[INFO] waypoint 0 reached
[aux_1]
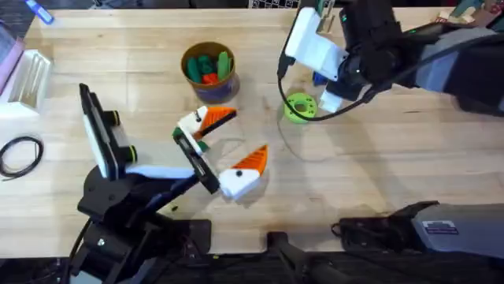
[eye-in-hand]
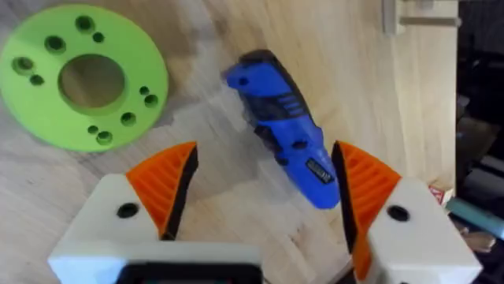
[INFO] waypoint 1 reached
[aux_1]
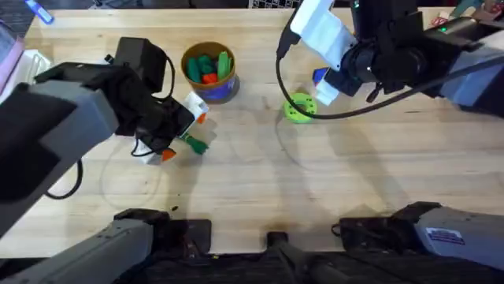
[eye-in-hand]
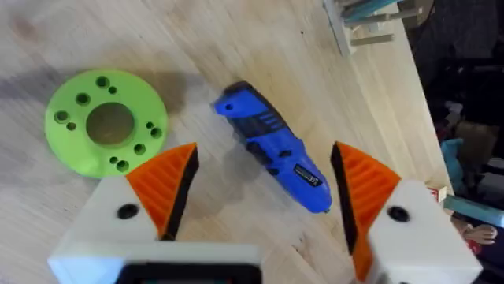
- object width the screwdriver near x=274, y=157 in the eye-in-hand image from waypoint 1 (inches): 1.8
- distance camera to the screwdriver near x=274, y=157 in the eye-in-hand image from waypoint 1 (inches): 12.2
